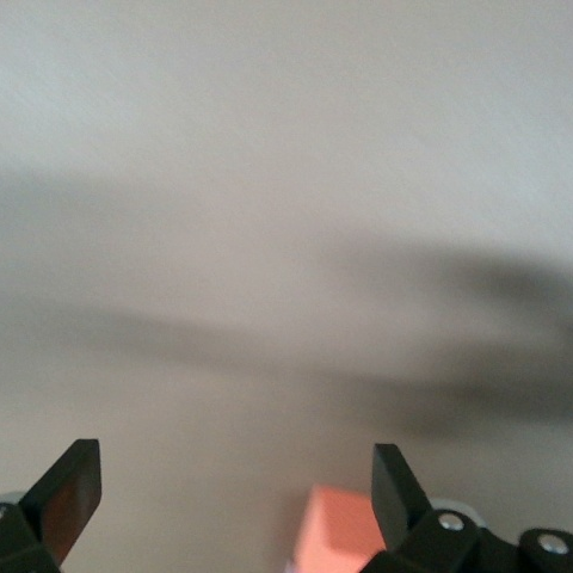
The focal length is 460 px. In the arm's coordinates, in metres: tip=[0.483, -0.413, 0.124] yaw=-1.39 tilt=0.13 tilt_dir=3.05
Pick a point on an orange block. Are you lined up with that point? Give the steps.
Orange block: pixel (340, 525)
Spot straight below the gripper: (256, 348)
Gap right in the image ≈ 0.047 m
Gap up in the image ≈ -0.086 m
Image right, in the arm's axes = (cos(yaw), sin(yaw)) = (cos(-1.39), sin(-1.39)) = (0.180, -0.984)
Image up, in the arm's axes = (-sin(yaw), cos(yaw)) = (0.984, 0.180)
Move = gap right × image right + gap up × image up = 0.047 × (0.180, -0.984) + (-0.086) × (0.984, 0.180) = (-0.076, -0.062) m
New position = tip + move = (0.483, -0.413) + (-0.076, -0.062) = (0.407, -0.475) m
Length of the move = √((-0.076)² + (-0.062)²) = 0.098 m
Lined up (within 0.02 m)? 0.098 ≥ 0.02, so no
